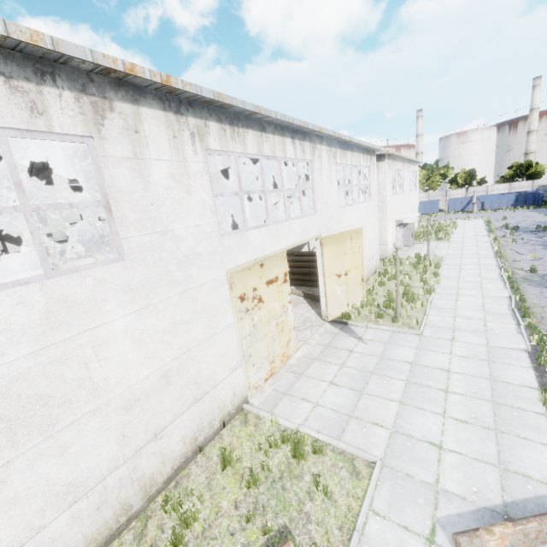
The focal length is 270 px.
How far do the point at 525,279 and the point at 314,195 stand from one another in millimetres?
12697

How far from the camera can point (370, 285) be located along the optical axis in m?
15.8

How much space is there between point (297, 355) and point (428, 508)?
5657 mm

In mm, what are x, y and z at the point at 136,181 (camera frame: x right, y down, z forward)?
(-2553, -1710, 5090)

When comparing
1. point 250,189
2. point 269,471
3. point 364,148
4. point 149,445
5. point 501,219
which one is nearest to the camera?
point 149,445

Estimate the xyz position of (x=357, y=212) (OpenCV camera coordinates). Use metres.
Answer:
(4.73, -3.44, 15.38)

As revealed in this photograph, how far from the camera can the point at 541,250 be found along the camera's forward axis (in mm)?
19109

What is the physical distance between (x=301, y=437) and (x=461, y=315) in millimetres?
9129

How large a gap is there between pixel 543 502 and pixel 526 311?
8133 millimetres

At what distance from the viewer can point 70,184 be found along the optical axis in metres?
16.5

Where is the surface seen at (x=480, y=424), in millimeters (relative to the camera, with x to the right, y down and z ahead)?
(4849, 3529, 6398)

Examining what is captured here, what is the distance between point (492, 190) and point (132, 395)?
62.2 m

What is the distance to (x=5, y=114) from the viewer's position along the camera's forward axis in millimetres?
3633

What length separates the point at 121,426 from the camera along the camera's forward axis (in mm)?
5051

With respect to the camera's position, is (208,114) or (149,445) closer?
(149,445)

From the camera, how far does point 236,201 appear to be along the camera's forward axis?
82.9 feet

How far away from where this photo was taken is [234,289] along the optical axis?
289 inches

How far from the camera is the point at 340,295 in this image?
41.4 feet

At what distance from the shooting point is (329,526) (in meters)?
4.81

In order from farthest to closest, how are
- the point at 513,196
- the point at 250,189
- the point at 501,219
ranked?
the point at 513,196 → the point at 501,219 → the point at 250,189

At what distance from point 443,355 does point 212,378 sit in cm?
749

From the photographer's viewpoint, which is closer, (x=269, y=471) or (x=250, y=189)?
(x=269, y=471)

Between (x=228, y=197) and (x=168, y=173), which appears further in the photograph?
(x=228, y=197)
